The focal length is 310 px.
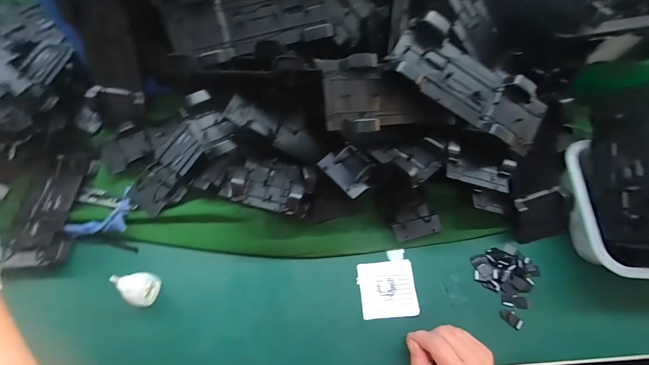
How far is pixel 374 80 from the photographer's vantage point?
0.345 metres

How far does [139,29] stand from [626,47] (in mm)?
711

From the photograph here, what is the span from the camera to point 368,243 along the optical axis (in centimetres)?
41.5

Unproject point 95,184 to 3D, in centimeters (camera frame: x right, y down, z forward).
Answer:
(-34.0, 0.3, 45.4)

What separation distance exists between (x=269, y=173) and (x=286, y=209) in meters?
0.057

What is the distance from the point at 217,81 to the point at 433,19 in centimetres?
26.4

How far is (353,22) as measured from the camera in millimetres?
375

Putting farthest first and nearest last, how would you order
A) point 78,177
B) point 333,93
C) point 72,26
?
point 78,177
point 72,26
point 333,93

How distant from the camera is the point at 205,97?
37.6 centimetres

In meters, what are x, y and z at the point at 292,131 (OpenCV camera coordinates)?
(-0.042, -0.068, 0.404)

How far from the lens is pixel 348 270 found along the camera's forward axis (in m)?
0.410

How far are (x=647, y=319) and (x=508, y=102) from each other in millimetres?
418

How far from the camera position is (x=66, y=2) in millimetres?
373

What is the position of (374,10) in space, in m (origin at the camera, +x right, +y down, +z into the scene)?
(0.059, -0.204, 0.362)

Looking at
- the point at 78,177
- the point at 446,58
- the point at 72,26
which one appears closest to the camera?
the point at 446,58

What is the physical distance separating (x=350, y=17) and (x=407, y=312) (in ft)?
1.226

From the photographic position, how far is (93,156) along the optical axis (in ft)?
1.515

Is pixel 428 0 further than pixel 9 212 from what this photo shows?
No

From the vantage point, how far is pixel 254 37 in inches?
14.42

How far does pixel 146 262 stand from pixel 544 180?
564 mm

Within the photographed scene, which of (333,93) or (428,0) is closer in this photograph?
(333,93)

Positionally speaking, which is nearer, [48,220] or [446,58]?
[446,58]

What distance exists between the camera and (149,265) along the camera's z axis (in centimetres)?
40.4
